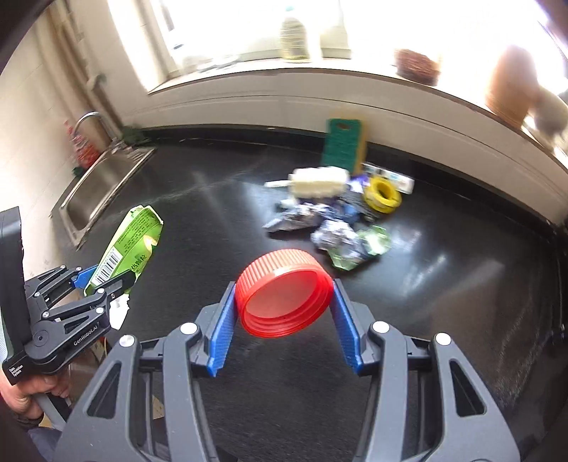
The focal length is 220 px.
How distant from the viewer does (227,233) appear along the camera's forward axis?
1.108ft

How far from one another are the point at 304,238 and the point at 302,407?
0.227 metres

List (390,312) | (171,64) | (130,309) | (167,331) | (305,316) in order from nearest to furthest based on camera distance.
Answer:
(305,316)
(390,312)
(167,331)
(130,309)
(171,64)

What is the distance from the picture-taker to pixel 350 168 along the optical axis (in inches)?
12.83

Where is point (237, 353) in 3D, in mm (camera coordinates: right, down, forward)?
(-60, 148, 237)

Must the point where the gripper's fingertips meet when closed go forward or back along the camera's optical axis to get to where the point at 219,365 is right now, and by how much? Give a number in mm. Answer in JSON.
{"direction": "back", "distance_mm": 60}

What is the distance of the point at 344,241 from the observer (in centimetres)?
25.5

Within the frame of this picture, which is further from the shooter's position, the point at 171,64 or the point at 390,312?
the point at 171,64

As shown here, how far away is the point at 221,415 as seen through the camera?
0.192 meters

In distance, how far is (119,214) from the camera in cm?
42.1

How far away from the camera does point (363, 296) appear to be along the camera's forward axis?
0.253m

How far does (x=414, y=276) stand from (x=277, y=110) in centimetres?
37.7

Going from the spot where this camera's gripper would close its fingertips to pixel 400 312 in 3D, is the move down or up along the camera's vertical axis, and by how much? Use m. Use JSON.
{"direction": "down", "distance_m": 0.062}

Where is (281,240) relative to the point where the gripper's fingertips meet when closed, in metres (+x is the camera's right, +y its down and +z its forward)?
(-0.008, -0.027, 0.186)

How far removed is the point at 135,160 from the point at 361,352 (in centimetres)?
75.3

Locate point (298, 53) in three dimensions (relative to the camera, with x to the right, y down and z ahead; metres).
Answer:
(0.022, -0.311, 0.283)

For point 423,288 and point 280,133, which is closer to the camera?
point 423,288

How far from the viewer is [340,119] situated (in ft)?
1.053

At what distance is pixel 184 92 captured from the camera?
41.8 cm

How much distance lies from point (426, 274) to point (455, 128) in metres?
0.233

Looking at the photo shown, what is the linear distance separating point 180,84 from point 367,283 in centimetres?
57.8

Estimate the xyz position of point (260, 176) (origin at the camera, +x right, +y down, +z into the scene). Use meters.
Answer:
(-0.047, -0.107, 0.397)

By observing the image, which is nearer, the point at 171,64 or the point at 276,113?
the point at 276,113

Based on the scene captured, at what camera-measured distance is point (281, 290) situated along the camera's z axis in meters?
0.116

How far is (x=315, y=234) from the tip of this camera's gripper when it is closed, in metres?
0.169

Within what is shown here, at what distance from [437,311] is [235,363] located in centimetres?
26.6

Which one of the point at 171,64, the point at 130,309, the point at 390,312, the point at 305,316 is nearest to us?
the point at 305,316
